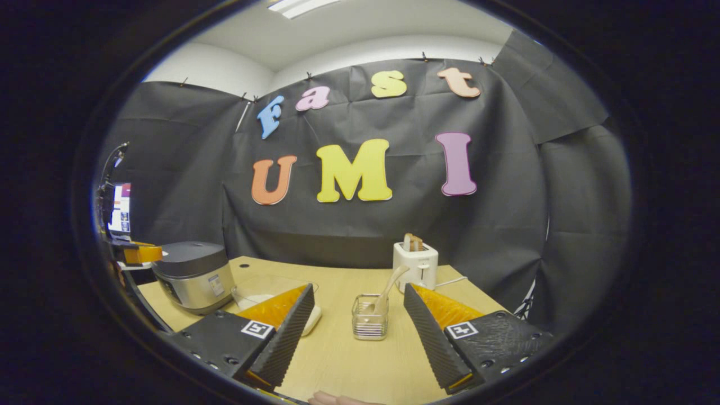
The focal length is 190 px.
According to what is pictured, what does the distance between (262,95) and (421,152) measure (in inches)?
58.10

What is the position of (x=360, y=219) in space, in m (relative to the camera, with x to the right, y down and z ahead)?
(0.017, -0.002, 0.804)

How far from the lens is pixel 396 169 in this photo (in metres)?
0.746

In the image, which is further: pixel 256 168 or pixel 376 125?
pixel 256 168

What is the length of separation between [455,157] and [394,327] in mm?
735

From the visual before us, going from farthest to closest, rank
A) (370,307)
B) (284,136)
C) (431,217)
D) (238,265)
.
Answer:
(284,136), (238,265), (431,217), (370,307)

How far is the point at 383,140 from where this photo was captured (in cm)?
76.4

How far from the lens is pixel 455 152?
66.0 cm

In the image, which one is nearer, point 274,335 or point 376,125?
point 274,335

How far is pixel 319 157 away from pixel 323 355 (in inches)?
35.39

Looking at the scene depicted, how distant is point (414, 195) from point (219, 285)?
0.772 meters

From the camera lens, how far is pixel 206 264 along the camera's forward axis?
1.095 feet

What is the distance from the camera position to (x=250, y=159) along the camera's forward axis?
3.371 feet

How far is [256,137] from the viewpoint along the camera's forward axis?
103.6 centimetres

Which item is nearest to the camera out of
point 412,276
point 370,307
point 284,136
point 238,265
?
point 370,307

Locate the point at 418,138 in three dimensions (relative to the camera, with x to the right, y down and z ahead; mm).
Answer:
(275, -410, 716)

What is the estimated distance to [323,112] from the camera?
34.54 inches

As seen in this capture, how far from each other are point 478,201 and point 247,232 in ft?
4.082

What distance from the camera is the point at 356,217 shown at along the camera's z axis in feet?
2.654

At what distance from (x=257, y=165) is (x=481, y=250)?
1.335 meters

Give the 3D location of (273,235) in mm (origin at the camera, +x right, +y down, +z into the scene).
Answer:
(-457, 99, 942)

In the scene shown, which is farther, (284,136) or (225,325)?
(284,136)

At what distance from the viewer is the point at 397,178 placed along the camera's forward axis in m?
0.746
